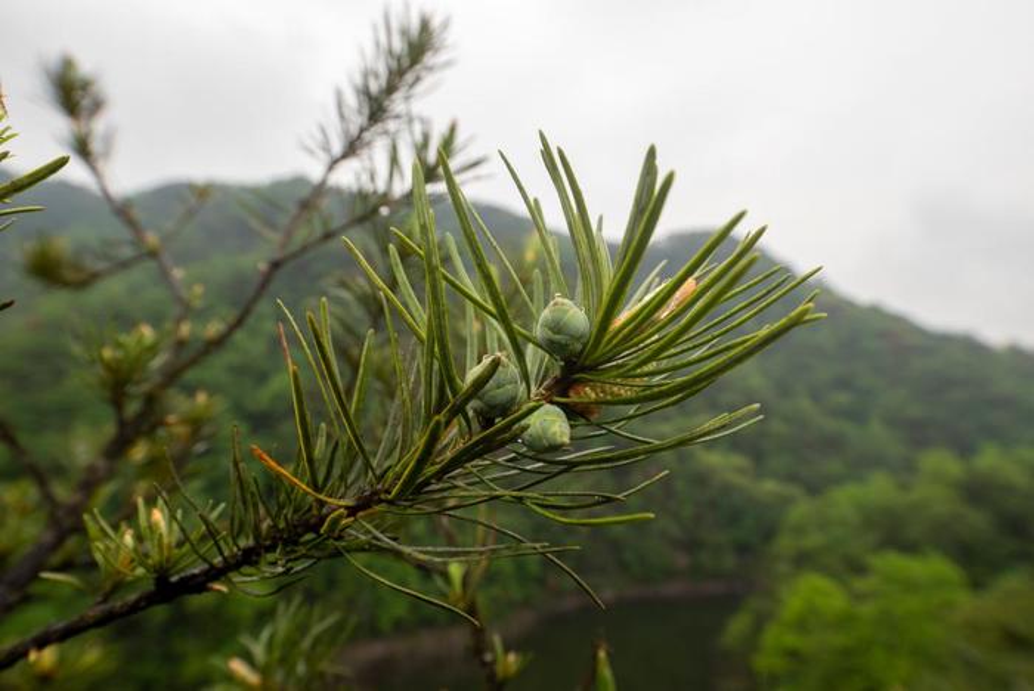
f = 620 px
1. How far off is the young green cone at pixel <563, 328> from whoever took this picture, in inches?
4 in
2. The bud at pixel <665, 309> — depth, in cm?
13 cm
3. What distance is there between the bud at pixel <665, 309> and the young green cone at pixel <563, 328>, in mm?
28 mm
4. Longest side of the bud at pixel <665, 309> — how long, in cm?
2 cm
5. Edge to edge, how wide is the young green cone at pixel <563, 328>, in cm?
1 cm
